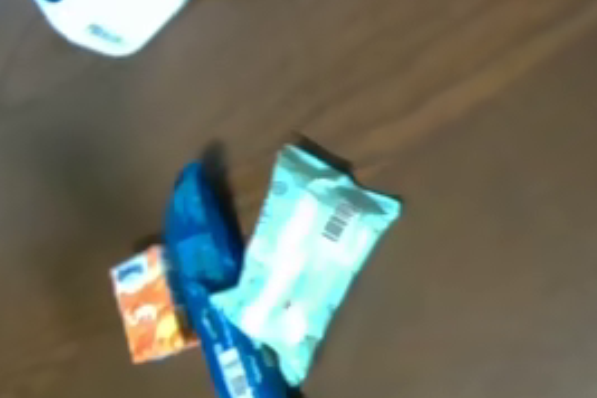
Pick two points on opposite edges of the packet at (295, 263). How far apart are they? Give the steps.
True size ≈ 11.4 cm
Opposite edges: (254, 339), (344, 174)
Size in the image = √((344 - 254)² + (339 - 174)²) = 188 px
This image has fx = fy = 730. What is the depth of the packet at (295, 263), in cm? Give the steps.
Distance = focal length × true size / size in the image = 730 × 11.4 / 188 = 44.3 cm
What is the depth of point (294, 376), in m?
0.447
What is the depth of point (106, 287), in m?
0.577
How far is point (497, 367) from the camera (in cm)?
39.5
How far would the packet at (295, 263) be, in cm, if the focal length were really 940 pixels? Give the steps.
Distance = focal length × true size / size in the image = 940 × 11.4 / 188 = 57.0 cm
